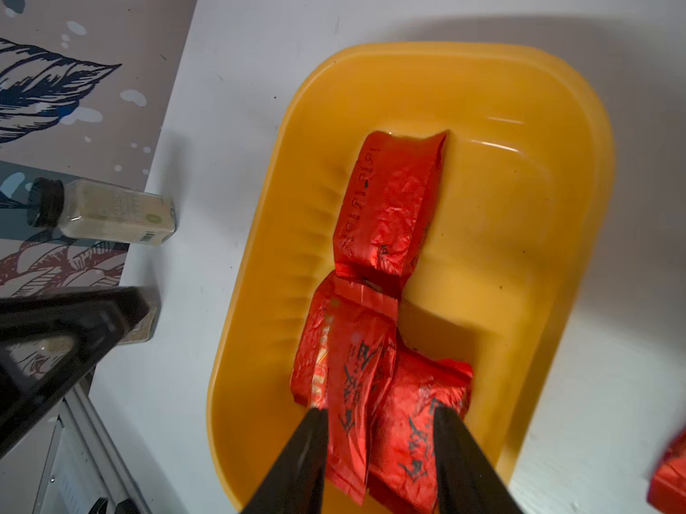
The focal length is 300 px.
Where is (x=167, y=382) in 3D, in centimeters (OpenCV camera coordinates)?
(-18.8, 12.6, 35.8)

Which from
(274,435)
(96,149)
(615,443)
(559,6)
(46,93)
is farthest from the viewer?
(96,149)

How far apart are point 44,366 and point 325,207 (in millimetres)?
149

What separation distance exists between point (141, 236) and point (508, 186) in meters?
0.365

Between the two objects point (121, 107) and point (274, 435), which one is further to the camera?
point (121, 107)

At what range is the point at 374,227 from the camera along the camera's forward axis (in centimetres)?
18.6

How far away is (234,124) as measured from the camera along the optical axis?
321mm

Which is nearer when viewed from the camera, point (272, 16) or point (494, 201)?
point (494, 201)

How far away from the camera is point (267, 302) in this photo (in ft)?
0.673

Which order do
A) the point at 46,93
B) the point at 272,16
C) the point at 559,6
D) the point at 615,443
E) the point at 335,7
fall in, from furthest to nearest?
the point at 46,93, the point at 272,16, the point at 335,7, the point at 559,6, the point at 615,443

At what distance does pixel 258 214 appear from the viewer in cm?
18.4

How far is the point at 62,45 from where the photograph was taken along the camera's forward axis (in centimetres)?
37.2

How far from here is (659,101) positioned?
12.8 centimetres

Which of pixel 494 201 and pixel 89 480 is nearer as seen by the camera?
pixel 494 201

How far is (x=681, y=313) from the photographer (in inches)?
4.72

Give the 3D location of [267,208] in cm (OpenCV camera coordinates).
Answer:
(-4.3, -2.7, 18.5)

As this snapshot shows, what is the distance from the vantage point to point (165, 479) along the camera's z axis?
13.63 inches

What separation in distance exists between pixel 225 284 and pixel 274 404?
130mm

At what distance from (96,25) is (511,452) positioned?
0.545m

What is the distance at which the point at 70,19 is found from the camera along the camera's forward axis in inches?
14.48

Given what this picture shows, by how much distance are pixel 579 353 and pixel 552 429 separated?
0.039 metres

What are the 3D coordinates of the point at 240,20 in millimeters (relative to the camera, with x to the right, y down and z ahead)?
(-106, -232, 328)

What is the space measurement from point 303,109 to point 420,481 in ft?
0.663
